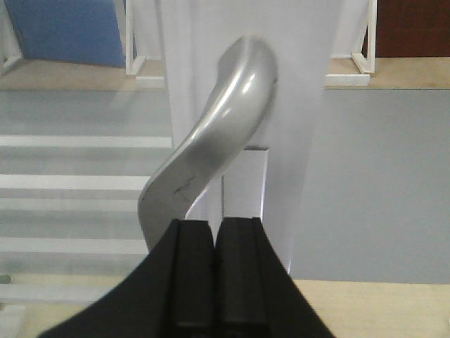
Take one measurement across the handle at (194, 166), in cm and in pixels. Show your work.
Actual span ≈ 12.4 cm
Opposite edges: (147, 247), (267, 45)
Span in pixels = √((267 - 147)² + (247 - 45)²) = 235 px
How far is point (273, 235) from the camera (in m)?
0.264
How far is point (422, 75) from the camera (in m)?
2.555
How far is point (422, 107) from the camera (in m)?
2.224
